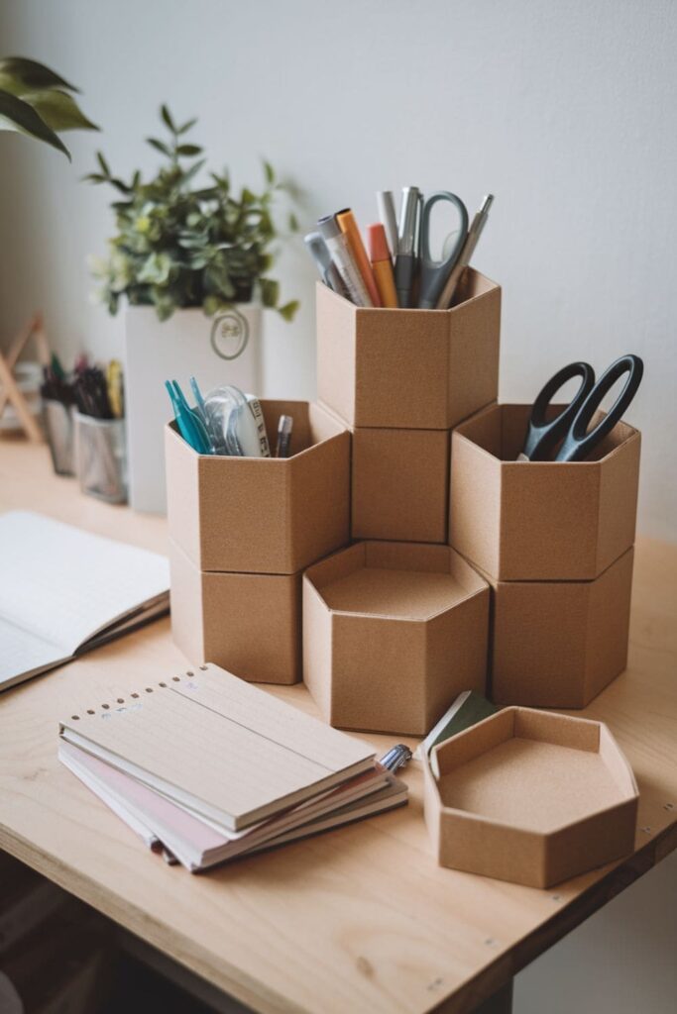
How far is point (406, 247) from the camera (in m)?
0.856
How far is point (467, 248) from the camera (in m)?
0.850
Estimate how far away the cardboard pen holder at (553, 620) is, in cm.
79.4
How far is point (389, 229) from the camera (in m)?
0.860
